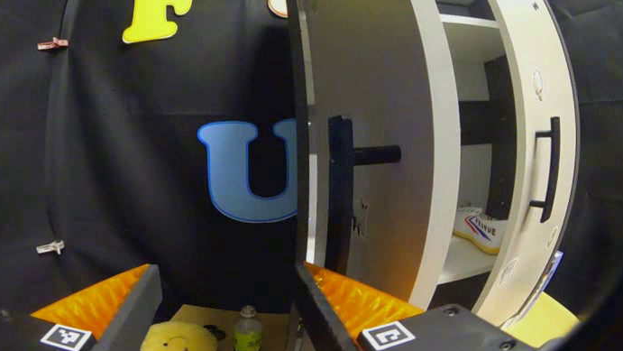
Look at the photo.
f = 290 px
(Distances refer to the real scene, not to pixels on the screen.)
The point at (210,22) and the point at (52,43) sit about 50.6 centimetres from each other.
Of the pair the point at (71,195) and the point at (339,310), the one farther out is the point at (71,195).
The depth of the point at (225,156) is 73.1 centimetres.
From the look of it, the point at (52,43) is 49.9 centimetres from the camera.
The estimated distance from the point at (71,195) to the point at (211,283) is 51.7 centimetres.
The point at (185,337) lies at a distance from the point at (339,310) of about 59.6 centimetres.
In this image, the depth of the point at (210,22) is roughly 66.9 centimetres.
